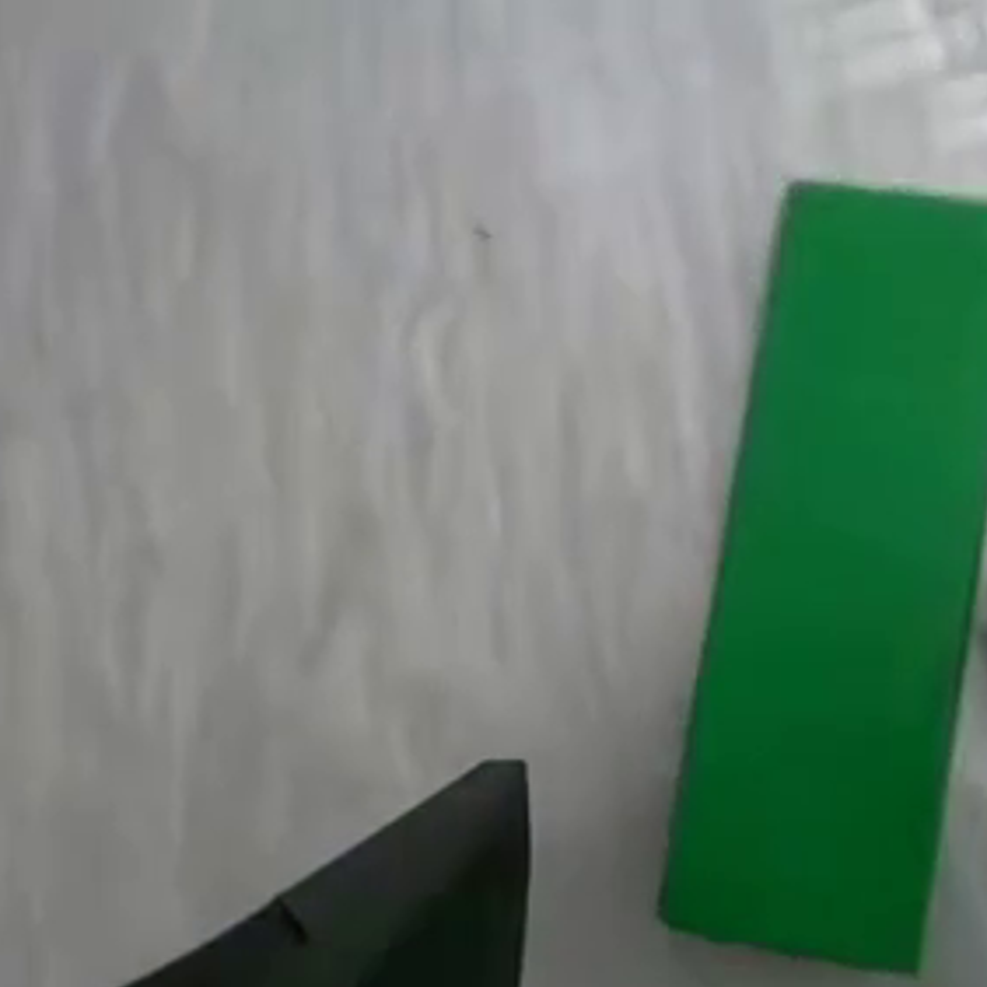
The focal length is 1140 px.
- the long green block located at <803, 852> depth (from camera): 12.7 centimeters
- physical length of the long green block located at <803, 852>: 8.9 centimeters
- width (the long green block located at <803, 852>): 2.9 centimeters
